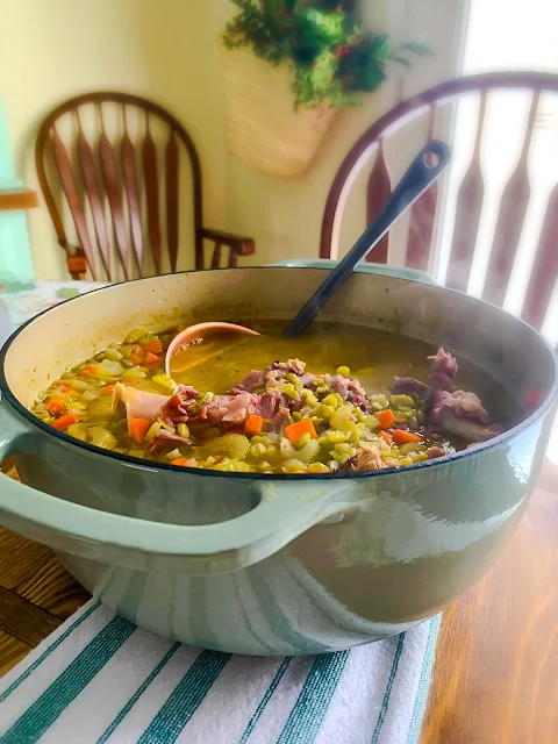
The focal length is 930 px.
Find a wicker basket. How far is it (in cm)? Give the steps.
Position in the image: (267, 116)
Endpoints: (222, 45), (302, 171)
Size in pixels = √((302 − 222)² + (171 − 45)²) = 149 px
Real size ≈ 26.2 cm
Distance = focal length × real size / size in pixels = 930 × 26.2 / 149 = 163.5 cm
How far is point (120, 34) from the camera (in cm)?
181.0
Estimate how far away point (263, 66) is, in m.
1.580
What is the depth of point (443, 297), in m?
0.827
